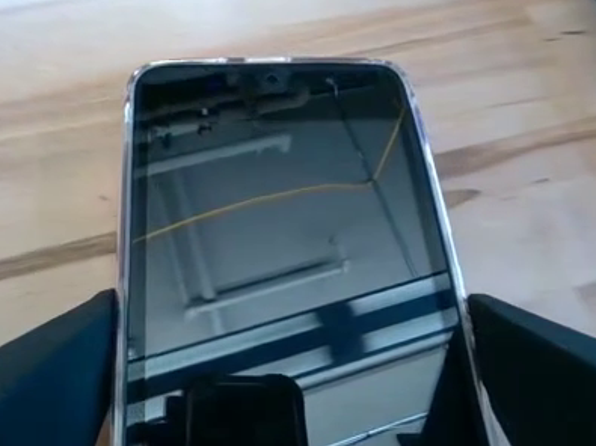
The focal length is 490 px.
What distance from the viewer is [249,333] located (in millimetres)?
106

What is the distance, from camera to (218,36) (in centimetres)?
14.2

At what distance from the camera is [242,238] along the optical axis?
114mm

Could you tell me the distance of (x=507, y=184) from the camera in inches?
5.34

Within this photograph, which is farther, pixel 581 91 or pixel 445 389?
pixel 581 91

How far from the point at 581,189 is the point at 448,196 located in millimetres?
38

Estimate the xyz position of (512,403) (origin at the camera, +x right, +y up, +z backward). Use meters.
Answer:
(0.039, -0.033, -0.092)

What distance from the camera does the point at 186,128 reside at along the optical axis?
123mm

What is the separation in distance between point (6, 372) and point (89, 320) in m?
0.021

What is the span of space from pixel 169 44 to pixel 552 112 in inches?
4.42

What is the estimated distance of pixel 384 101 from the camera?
5.27 inches

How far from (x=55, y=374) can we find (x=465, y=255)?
0.097 m

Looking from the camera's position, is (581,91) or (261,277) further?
(581,91)

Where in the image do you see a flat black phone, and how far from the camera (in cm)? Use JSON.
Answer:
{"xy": [276, 222], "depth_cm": 11.7}

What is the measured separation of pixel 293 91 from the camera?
131 mm

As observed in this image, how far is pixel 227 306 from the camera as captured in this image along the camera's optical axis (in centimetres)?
10.7

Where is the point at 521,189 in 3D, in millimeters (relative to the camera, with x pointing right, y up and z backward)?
(59, 9, -136)
